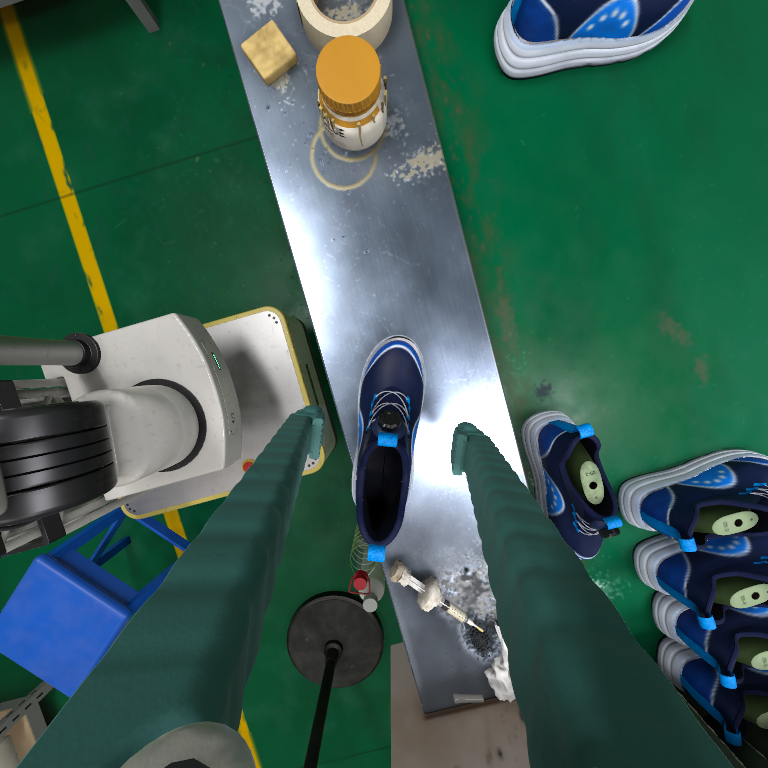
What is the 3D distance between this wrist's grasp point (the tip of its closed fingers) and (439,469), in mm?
133

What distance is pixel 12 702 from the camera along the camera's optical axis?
1172 mm

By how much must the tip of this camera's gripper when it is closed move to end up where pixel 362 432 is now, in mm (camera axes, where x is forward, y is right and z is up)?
(28, -28, 0)

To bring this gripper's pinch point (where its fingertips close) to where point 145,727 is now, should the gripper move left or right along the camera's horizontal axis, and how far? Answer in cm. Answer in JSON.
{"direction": "left", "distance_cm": 3.7}

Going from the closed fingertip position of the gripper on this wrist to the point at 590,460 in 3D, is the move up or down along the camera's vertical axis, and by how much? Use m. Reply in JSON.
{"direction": "down", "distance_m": 0.035}

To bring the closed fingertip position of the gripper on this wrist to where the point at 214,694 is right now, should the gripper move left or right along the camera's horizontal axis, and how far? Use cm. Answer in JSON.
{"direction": "left", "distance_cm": 3.1}

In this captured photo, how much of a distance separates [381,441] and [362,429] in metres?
0.064

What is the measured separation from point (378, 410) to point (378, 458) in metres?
0.081

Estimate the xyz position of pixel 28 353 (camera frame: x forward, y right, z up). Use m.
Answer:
(0.527, -0.641, 0.055)

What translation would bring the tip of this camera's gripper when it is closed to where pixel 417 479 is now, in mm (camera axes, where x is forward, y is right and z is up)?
(96, 41, -74)

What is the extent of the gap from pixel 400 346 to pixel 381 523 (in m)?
0.200

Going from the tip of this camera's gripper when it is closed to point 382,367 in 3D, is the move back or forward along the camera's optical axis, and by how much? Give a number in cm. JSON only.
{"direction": "forward", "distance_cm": 3.0}

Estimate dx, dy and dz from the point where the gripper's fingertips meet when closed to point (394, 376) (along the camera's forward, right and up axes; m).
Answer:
(0.025, 0.008, 0.063)

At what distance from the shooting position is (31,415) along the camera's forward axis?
0.375 m

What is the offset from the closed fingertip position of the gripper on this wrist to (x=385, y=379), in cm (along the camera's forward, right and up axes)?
(2.5, -0.2, 5.9)

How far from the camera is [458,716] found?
15.89 inches

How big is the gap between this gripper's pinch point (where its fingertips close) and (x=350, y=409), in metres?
0.106

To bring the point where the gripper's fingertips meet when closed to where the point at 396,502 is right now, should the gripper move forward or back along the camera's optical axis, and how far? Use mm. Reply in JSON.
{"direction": "forward", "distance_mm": 36}

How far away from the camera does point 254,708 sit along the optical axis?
1.232 metres

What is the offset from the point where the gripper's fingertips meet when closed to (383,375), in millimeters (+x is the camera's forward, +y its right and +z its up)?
(27, -4, 64)
